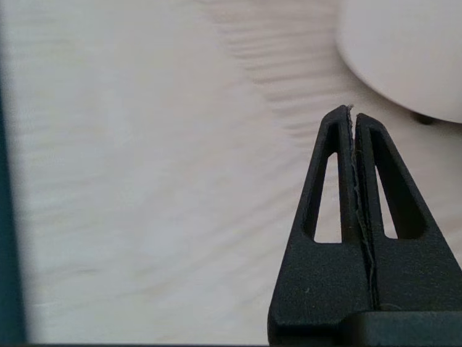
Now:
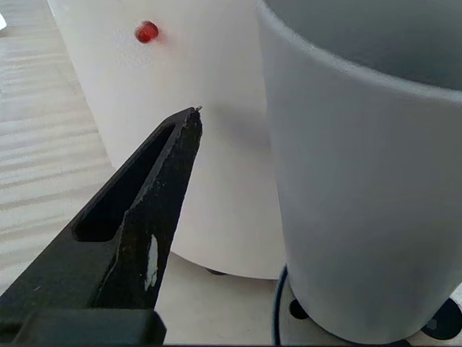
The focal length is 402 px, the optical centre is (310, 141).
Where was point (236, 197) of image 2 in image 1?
out of view
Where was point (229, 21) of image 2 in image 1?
out of view
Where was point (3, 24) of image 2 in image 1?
out of view
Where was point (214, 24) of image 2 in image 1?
out of view
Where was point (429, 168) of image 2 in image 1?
out of view
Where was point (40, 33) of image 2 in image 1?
out of view
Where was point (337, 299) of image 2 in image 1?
out of view
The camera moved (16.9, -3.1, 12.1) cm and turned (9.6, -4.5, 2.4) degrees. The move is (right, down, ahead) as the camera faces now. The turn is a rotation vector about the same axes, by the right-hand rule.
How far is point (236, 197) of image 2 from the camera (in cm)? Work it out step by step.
Same point in image 1: out of view, so can't triangulate
Depth by eye ≈ 15.1 cm
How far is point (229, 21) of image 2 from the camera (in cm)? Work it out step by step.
Same point in image 1: out of view, so can't triangulate
Depth by eye ≈ 10.9 cm
